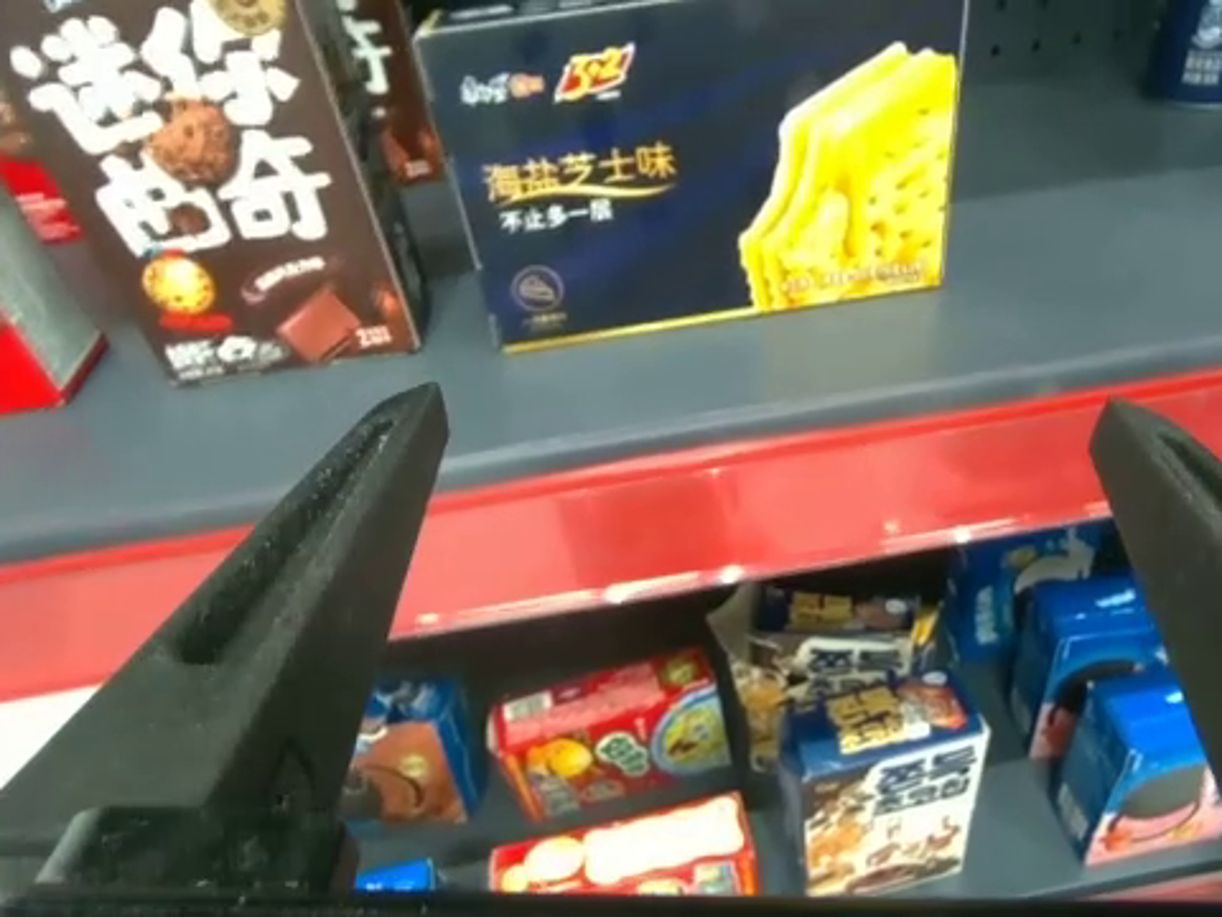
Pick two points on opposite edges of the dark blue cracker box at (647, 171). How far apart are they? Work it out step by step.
Actual size ≈ 15.5 cm
Opposite edges: (451, 178), (950, 161)
Size in the image = √((950 - 451)² + (178 - 161)²) = 499 px
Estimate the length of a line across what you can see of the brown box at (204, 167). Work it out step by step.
Actual size ≈ 9.3 cm
Opposite edges: (75, 209), (371, 115)
Size in the image = √((371 - 75)² + (209 - 115)²) = 311 px
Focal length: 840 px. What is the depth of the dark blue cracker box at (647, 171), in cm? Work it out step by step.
Distance from the camera = focal length × actual size / size in the image = 840 × 15.5 / 499 = 26.1 cm
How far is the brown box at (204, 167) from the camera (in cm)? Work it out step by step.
Distance from the camera = focal length × actual size / size in the image = 840 × 9.3 / 311 = 25.1 cm
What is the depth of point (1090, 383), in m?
0.258
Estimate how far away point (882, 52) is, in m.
0.240
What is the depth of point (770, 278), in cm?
28.2
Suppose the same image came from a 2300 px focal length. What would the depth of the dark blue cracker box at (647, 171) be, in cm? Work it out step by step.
Distance from the camera = focal length × actual size / size in the image = 2300 × 15.5 / 499 = 71.4 cm
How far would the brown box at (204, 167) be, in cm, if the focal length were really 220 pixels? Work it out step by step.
Distance from the camera = focal length × actual size / size in the image = 220 × 9.3 / 311 = 6.6 cm
